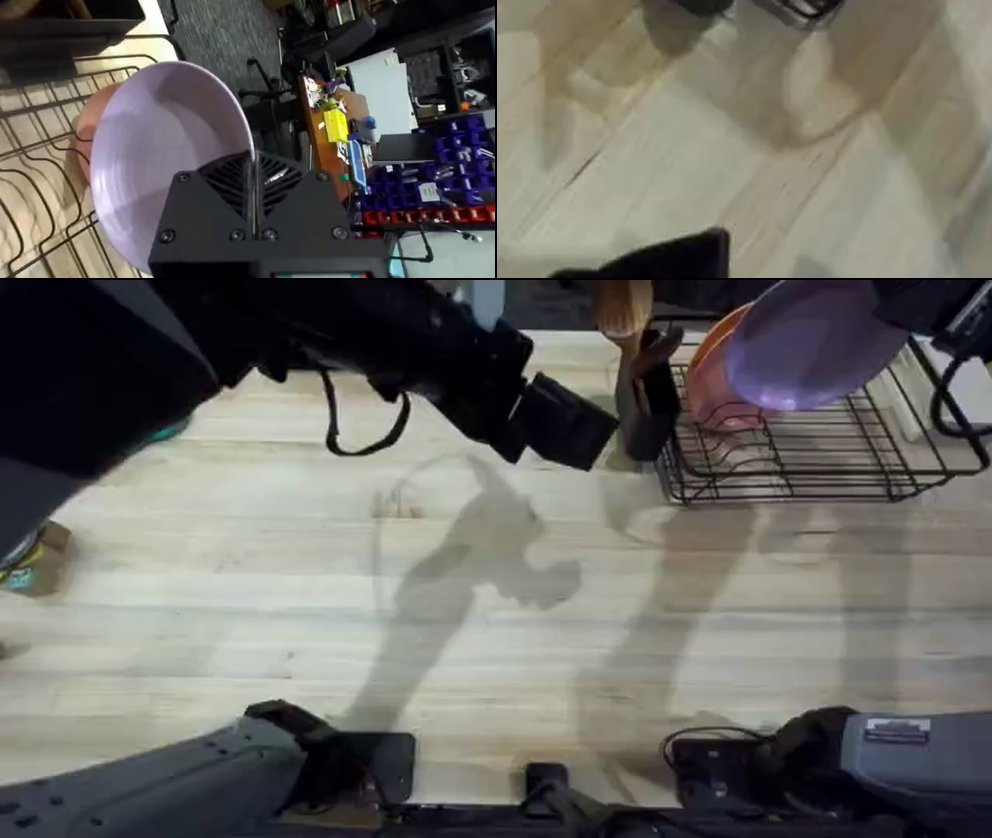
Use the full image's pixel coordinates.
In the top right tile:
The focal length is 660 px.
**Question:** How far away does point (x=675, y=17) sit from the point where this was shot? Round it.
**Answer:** 49 centimetres

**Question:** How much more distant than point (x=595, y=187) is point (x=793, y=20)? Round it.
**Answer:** 8 centimetres

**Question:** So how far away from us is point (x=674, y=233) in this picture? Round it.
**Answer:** 44 centimetres

